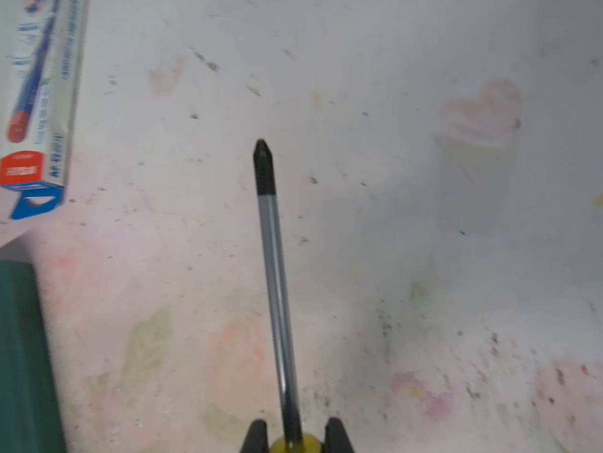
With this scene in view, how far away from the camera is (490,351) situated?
0.157m

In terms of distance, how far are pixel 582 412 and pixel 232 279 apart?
0.170 m

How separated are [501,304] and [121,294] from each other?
21.3 centimetres

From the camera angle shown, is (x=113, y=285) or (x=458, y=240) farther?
(x=113, y=285)

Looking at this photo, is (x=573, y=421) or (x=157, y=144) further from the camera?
(x=157, y=144)

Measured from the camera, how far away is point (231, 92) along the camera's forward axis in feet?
0.707

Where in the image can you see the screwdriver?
(277,291)

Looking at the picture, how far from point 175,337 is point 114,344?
4.5cm

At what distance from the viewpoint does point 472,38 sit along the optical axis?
0.183m

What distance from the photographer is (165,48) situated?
23.6 centimetres

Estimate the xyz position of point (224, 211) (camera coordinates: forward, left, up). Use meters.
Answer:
(0.203, 0.046, 0.008)

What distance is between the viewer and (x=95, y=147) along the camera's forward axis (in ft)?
0.782

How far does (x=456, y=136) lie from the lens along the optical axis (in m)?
0.176

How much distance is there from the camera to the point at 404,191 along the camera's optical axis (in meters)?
0.178

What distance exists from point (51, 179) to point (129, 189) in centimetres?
5.8

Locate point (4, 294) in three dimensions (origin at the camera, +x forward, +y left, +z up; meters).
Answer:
(0.210, 0.192, -0.041)

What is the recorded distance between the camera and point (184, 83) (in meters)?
0.226

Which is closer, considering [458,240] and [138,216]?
[458,240]
